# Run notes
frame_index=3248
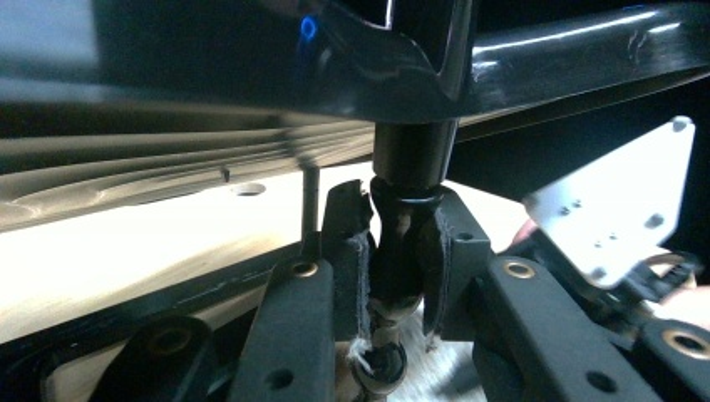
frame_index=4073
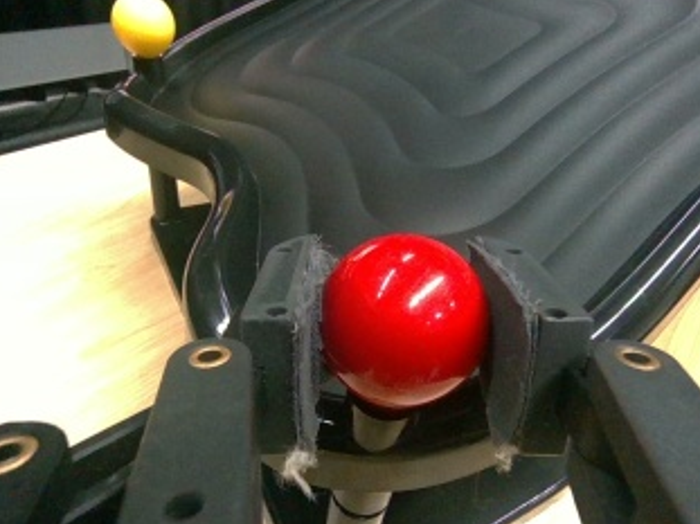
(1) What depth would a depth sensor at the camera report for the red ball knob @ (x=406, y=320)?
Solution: 80 mm.
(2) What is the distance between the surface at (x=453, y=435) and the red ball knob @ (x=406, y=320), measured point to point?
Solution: 54 mm.
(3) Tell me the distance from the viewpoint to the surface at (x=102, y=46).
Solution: 1611 mm.
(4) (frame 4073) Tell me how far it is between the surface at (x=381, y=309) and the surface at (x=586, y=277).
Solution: 88 mm.
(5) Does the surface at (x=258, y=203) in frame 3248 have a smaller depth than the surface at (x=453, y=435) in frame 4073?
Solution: No.
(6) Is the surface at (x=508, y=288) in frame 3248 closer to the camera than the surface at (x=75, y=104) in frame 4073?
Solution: Yes.
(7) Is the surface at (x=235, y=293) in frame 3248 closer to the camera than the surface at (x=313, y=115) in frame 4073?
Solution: No.
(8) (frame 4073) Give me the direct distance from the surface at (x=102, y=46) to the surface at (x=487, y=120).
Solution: 1792 mm.
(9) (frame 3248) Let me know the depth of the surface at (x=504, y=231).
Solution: 464 mm.
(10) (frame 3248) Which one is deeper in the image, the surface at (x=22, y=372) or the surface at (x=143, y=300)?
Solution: The surface at (x=143, y=300).
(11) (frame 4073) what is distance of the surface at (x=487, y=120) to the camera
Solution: 194 mm.
